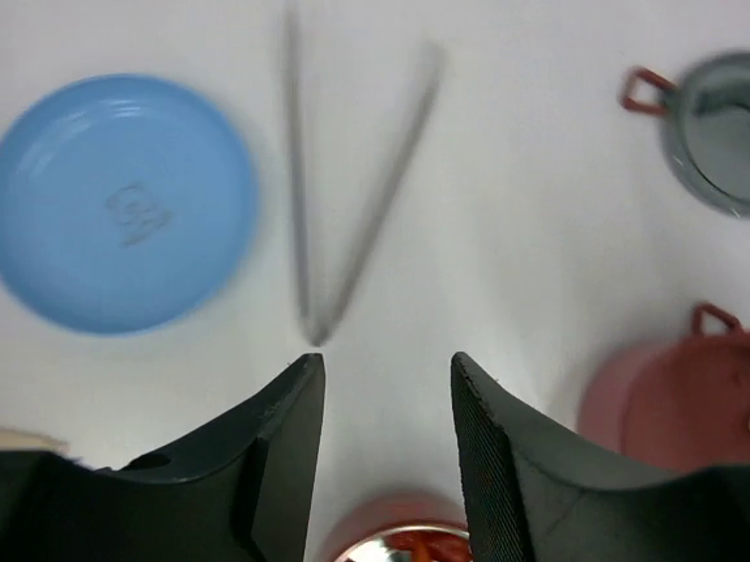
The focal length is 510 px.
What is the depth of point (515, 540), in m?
0.074
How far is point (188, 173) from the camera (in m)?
0.398
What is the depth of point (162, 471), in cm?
6.5
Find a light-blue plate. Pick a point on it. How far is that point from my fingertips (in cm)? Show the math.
Where the fingertips would meet: at (383, 366), depth: about 14.9 cm
Light-blue plate: at (119, 207), depth: about 39.2 cm
Ahead = object depth - fingertip depth = 39.2 - 14.9 = 24.3 cm
Right of the fingertips: about -20.3 cm
Down from the fingertips: about -9.1 cm
Total distance = sqrt(ahead^2 + right^2 + down^2) = sqrt(24.3^2 + (-20.3)^2 + (-9.1)^2) = 32.9 cm
